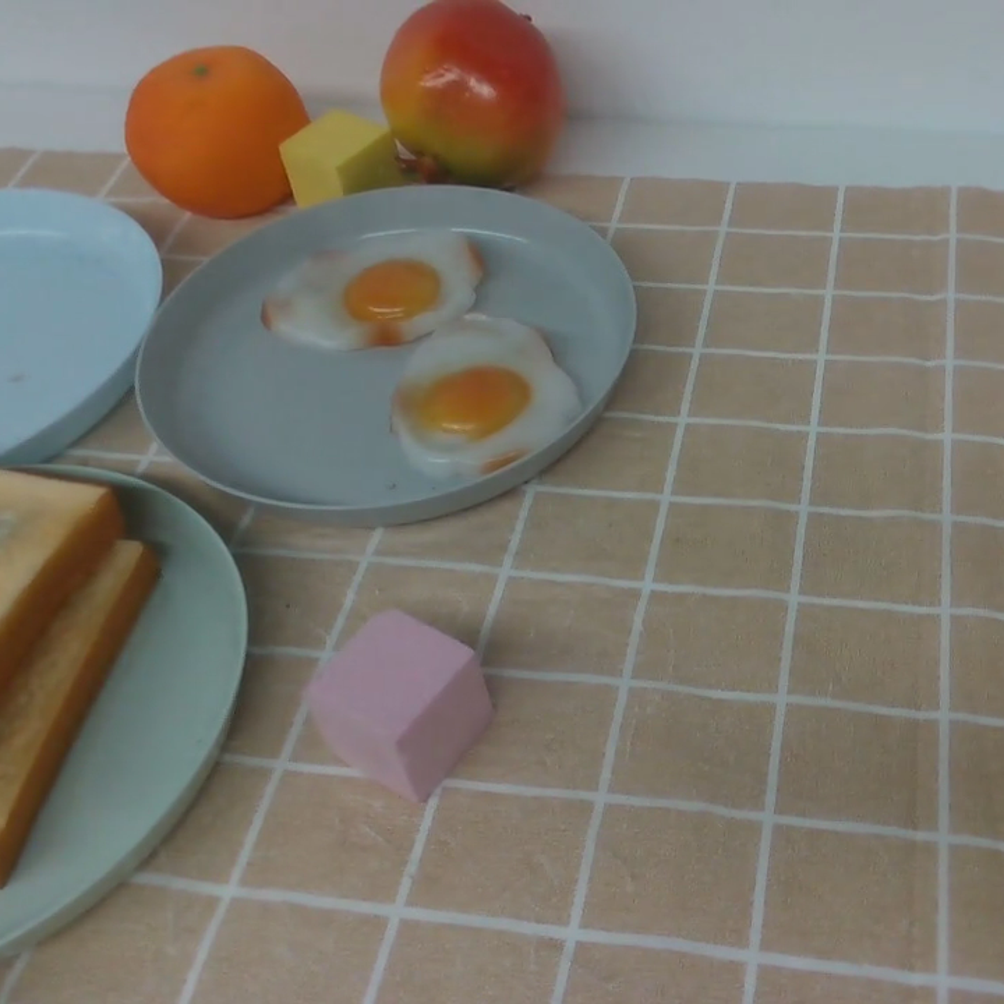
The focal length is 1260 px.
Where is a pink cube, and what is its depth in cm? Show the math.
Pixel: (393, 695)
Edge pixels: (347, 763), (454, 639)
Span in the image = sqrt((454 - 347)^2 + (763 - 639)^2) = 164 px
Physical span ≈ 4.9 cm
Distance = focal length * physical span / span in the image = 1260 * 4.9 / 164 = 37.6 cm
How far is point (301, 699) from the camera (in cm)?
38.9
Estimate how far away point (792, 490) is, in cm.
43.5
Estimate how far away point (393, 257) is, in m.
0.52
